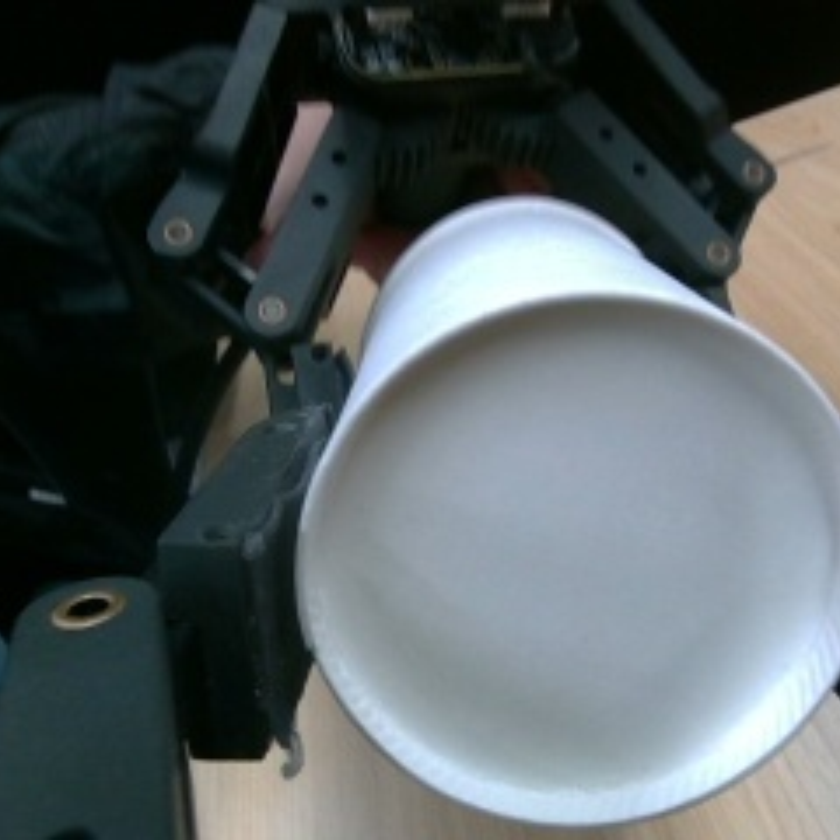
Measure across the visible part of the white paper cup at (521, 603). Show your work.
Physical span ~ 5.3 cm
Opposite edges: (405, 764), (730, 316)
Apparent span = sqrt((730 - 405)**2 + (764 - 316)**2) = 553 px
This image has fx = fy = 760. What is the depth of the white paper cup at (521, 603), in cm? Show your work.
Distance = focal length * physical span / apparent span = 760 * 5.3 / 553 = 7.3 cm
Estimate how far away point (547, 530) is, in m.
0.074
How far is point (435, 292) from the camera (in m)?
0.084
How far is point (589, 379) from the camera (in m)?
0.071
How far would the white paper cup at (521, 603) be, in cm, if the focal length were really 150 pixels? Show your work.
Distance = focal length * physical span / apparent span = 150 * 5.3 / 553 = 1.4 cm
